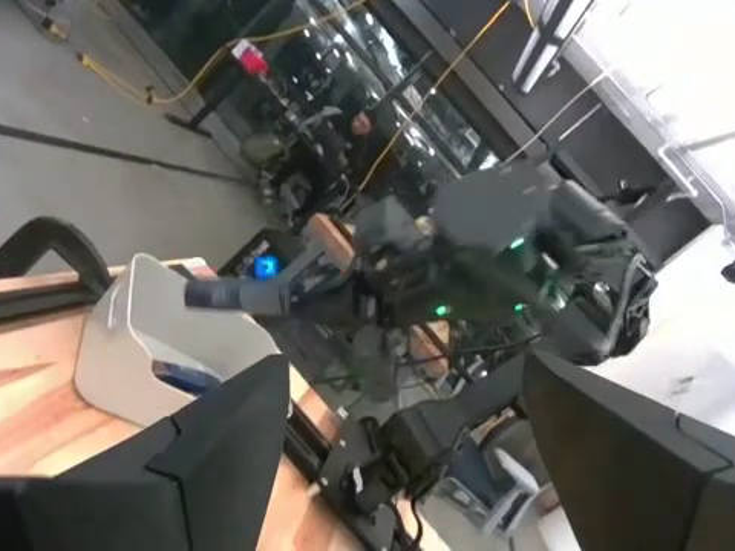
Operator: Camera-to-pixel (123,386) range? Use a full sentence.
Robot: Pixel (123,386) sits 0.41 m from the camera.
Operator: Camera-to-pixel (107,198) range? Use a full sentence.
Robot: Pixel (107,198) sits 2.51 m from the camera.
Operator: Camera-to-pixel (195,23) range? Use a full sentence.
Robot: Pixel (195,23) sits 4.54 m from the camera.
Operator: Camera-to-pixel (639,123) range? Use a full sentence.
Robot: Pixel (639,123) sits 4.30 m from the camera.
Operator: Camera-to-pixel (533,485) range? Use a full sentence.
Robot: Pixel (533,485) sits 2.04 m from the camera.
